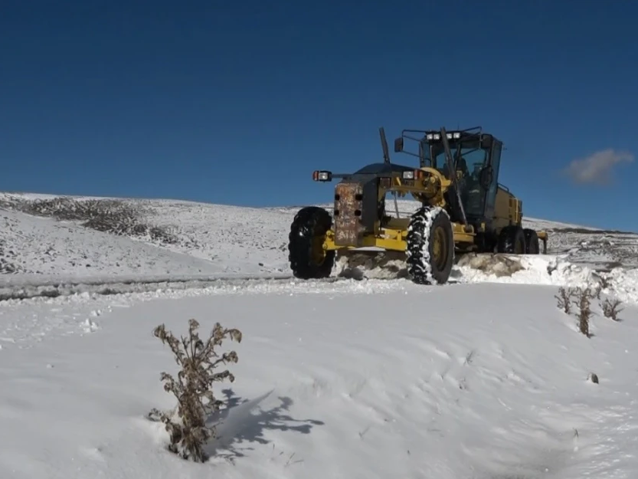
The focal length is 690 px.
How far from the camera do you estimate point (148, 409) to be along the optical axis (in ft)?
12.7

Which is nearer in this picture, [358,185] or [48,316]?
[48,316]

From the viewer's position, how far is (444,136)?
1375 cm

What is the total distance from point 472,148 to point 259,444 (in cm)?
1193

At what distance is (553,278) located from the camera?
43.3ft

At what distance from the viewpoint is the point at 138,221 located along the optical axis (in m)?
35.3

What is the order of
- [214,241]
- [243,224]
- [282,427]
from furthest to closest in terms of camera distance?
[243,224], [214,241], [282,427]

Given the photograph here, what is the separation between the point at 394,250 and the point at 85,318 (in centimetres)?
739

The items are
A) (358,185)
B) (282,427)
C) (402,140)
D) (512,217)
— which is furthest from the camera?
(512,217)

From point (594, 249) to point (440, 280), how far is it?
25797 millimetres

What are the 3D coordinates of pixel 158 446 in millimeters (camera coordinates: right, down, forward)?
(-832, 1075, 3557)

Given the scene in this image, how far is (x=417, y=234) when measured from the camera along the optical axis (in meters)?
11.3

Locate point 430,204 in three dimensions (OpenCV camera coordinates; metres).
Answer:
(2.18, -0.69, 13.69)

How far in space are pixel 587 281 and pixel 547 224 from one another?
5453 centimetres

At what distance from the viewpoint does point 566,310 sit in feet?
32.4

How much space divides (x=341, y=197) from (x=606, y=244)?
30.1 metres

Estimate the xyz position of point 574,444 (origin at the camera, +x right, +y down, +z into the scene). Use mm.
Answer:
(1998, 1600, 5504)

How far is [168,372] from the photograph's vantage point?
14.7ft

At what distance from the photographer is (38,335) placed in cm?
540

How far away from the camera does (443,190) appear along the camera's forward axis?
13.4 meters

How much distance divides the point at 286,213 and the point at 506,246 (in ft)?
118

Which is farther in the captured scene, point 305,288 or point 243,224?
point 243,224

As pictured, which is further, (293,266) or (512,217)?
(512,217)
